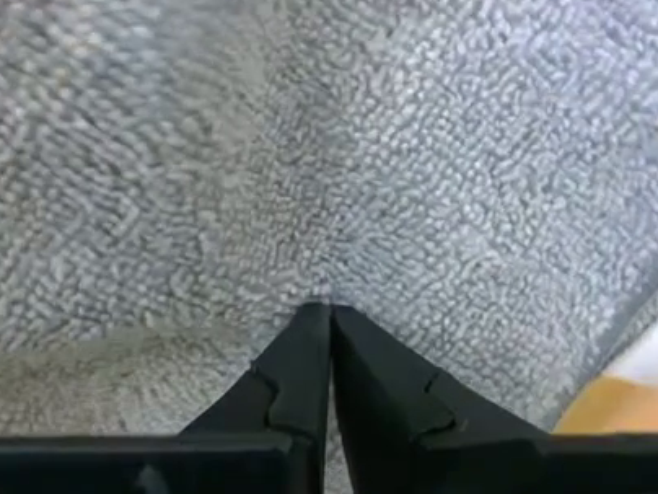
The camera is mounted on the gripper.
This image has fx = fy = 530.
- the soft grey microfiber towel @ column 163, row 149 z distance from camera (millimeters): 94
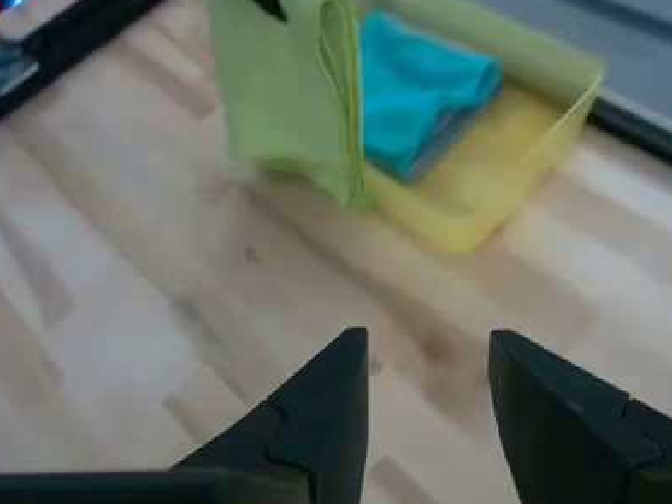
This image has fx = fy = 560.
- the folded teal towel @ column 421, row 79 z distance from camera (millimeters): 494
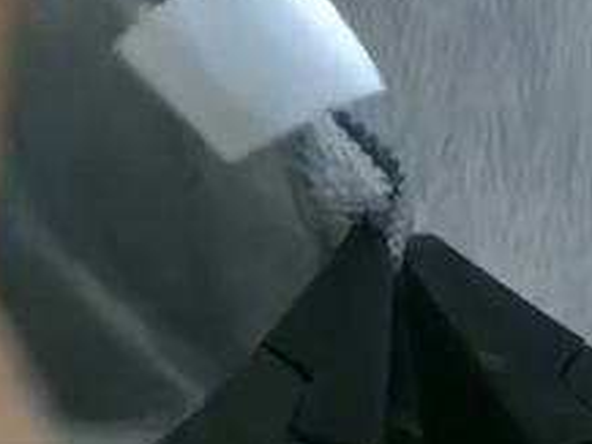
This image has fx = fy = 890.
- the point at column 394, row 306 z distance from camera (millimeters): 88
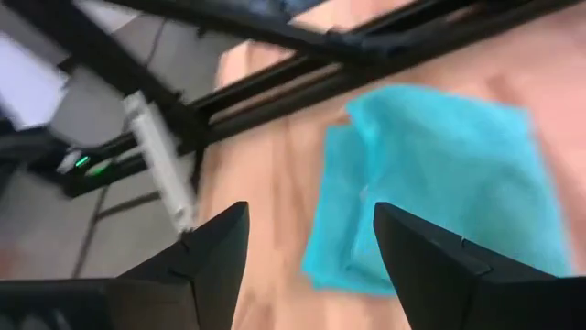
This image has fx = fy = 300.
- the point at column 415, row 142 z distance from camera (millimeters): 231
